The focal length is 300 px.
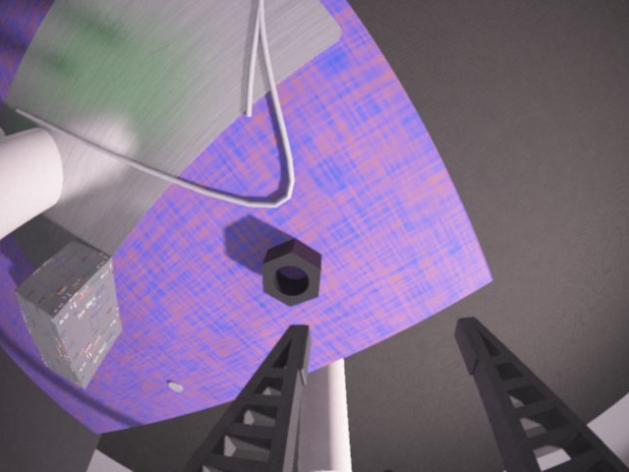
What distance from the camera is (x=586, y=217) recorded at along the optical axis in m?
0.87

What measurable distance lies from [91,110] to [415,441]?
90.58 inches

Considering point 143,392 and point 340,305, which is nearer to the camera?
point 340,305

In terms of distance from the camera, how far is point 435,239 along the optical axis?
19.8 cm

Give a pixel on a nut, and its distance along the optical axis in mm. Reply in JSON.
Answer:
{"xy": [285, 284], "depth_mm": 209}

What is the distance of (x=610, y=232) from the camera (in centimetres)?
89.0

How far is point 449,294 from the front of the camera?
8.64 inches

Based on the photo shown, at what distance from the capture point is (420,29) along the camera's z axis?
26.07 inches

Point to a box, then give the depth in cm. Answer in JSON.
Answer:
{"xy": [72, 311], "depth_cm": 16.5}

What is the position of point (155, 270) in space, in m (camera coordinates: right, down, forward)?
(-0.133, 0.028, 0.222)

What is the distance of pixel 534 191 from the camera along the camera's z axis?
2.780 ft

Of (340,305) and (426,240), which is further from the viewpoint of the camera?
(340,305)

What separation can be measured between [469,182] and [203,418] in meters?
1.96

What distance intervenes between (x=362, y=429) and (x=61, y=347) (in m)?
1.83

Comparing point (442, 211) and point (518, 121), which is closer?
point (442, 211)

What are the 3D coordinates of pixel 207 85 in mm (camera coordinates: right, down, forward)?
(-68, -92, 159)

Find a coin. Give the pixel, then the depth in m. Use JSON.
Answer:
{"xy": [175, 386], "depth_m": 0.293}

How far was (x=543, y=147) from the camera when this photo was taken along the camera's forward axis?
0.77 m

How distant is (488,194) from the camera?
868 mm

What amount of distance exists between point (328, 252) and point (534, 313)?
141.2 centimetres
